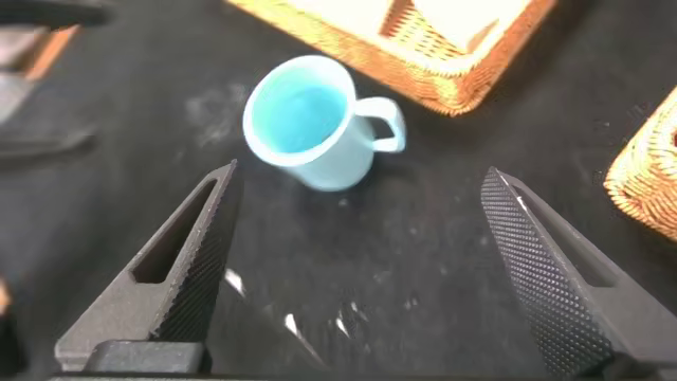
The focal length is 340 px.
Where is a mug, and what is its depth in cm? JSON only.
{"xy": [309, 130], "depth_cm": 28.3}
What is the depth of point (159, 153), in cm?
39.1
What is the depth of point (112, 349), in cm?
6.5
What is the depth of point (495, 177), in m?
0.123
